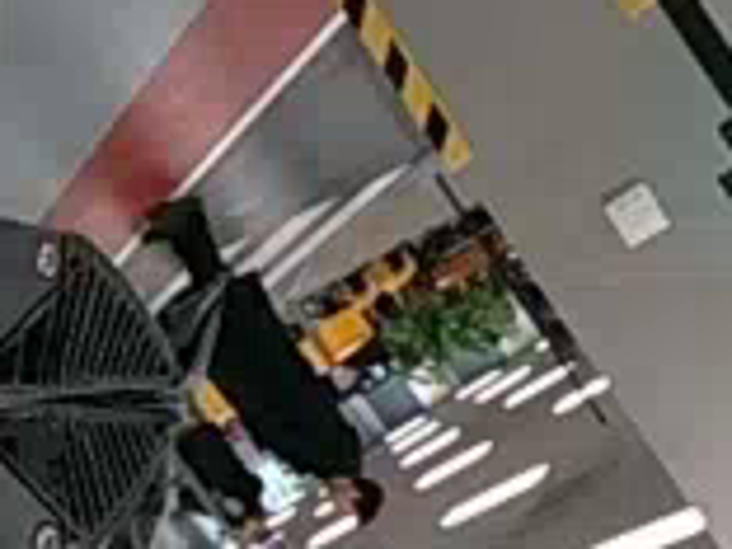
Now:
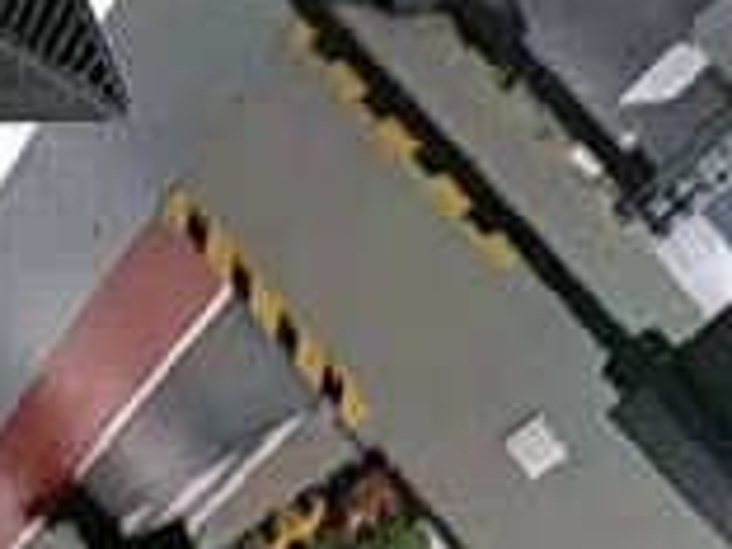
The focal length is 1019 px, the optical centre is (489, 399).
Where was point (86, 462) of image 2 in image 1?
[185, 186]
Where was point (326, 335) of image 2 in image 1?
[434, 72]
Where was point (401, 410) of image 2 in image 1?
[504, 161]
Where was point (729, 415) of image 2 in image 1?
out of view
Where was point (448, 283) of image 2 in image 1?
[569, 28]
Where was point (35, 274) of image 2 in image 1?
out of view
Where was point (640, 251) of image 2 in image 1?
out of view
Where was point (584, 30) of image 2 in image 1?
out of view
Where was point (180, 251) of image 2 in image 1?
out of view
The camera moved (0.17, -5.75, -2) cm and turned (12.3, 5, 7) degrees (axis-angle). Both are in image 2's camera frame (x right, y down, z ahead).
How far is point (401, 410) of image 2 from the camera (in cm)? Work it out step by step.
In image 1: (504, 161)
Lens distortion: small
Corrected for the turn = (504, 161) rotated by (-12.3, -5, -7) degrees = (400, 388)
Disparity in y = 388 - 410 = -22 px
Pixels from centre = 388 - 399 = -11 px
Depth = (focal length * move down - pixels from centre * move ahead) / disparity = (1019 * (-5.75) - (-11) * (-2)) / (-22) = (-5859.25 - 22) / (-22) = -5881.25 / (-22) = 267.3 cm
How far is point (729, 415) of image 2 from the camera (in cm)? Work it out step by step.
In image 1: out of view, so can't triangulate
Depth ≈ 161.4 cm
